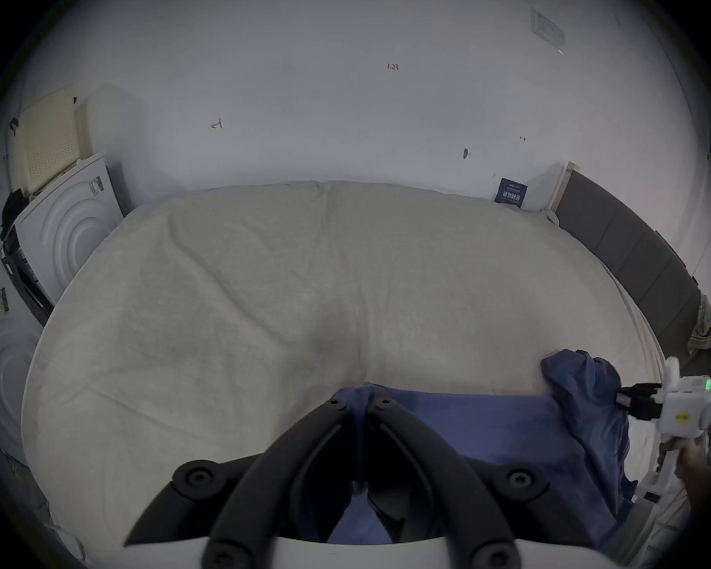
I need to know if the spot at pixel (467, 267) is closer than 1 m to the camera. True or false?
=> True
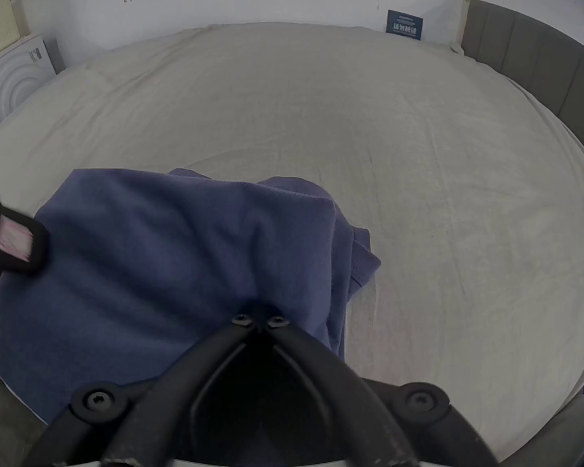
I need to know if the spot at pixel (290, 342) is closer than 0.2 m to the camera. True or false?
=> True
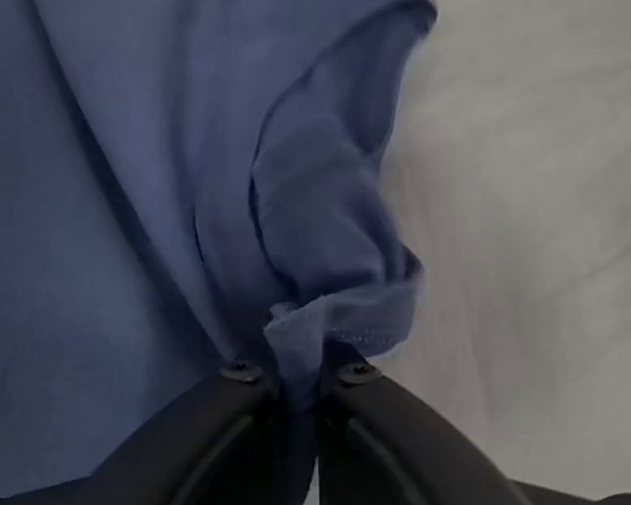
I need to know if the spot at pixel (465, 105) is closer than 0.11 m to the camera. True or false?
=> False
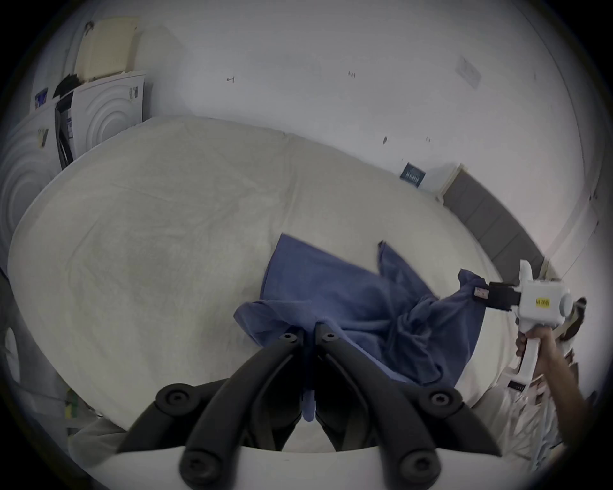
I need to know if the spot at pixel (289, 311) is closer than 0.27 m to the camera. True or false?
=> True
